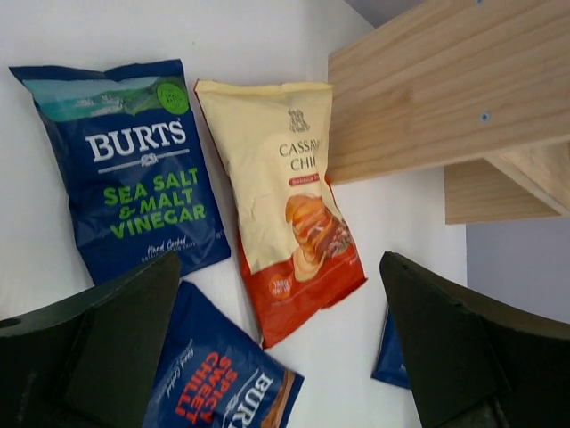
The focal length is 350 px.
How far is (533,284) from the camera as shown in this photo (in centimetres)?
75.0

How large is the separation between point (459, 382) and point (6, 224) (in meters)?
0.294

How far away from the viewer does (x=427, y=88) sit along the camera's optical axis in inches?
15.19

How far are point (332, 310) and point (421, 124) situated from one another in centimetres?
26.0

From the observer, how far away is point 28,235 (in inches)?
10.00

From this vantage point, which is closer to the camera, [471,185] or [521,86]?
[521,86]

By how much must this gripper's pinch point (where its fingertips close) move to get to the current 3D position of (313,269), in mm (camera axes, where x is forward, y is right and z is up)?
(246, 32, -40)

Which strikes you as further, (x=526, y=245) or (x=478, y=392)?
(x=526, y=245)

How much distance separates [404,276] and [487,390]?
2.07 inches

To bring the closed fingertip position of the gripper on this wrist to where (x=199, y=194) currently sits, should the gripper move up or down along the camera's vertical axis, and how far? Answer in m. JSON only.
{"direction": "up", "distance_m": 0.040}

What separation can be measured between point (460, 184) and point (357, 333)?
41.8 centimetres

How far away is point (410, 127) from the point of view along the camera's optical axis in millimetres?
396

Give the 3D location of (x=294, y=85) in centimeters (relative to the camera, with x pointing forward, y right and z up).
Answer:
(38.9, 0.9, 14.8)

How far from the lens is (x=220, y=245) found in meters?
0.346

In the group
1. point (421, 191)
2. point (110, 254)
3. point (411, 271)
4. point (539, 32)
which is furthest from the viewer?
point (421, 191)

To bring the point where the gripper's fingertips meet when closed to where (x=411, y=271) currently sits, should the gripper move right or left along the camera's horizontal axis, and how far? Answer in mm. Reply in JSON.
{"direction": "right", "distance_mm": 44}

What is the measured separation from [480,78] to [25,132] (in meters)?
0.407

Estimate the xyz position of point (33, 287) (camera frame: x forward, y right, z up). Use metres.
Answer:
(0.253, -0.186, -0.052)

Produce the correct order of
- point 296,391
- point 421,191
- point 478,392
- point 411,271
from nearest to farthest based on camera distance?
1. point 478,392
2. point 411,271
3. point 296,391
4. point 421,191

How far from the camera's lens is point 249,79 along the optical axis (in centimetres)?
40.9

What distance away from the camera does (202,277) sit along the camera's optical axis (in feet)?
1.133

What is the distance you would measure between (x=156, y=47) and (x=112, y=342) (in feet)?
1.062

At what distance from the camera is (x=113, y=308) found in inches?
3.61

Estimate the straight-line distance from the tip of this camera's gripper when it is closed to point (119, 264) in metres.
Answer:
0.185

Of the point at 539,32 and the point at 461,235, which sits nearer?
the point at 539,32

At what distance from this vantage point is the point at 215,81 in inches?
12.58

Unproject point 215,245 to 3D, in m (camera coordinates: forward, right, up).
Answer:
(0.340, -0.070, -0.028)
